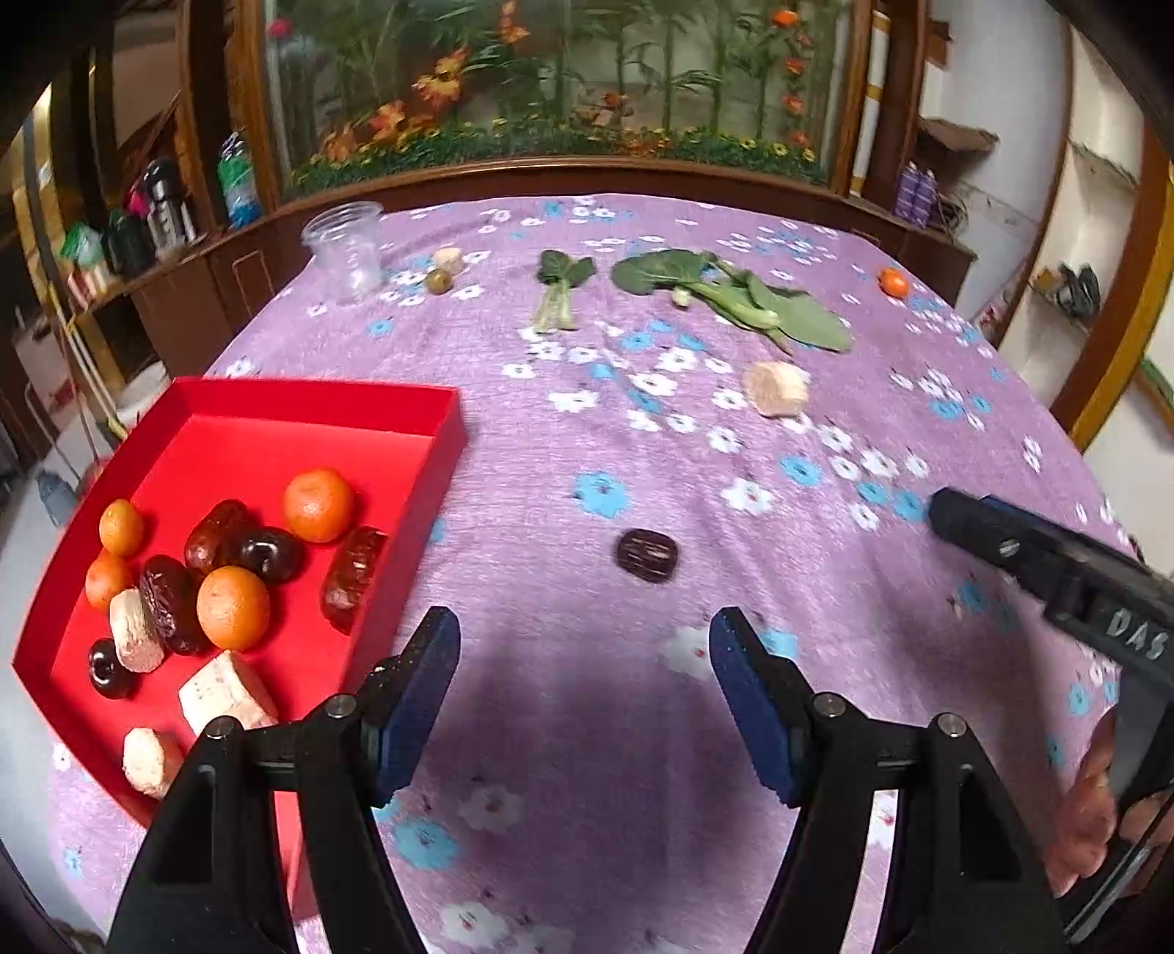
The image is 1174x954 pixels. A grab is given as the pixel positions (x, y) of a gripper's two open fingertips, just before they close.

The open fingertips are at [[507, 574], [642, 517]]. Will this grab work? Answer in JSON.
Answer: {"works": false, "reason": "slips"}

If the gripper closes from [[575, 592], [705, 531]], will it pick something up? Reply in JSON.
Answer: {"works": true}

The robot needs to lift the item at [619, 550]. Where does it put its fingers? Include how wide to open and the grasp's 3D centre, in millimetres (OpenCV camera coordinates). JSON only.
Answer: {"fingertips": [[638, 600], [649, 523]], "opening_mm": 38, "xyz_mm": [24, 27, 184]}

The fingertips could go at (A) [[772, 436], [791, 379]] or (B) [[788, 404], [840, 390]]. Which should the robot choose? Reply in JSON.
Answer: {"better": "A", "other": "finger_hits_object"}

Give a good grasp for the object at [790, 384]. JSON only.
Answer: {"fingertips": [[731, 395], [813, 405]]}

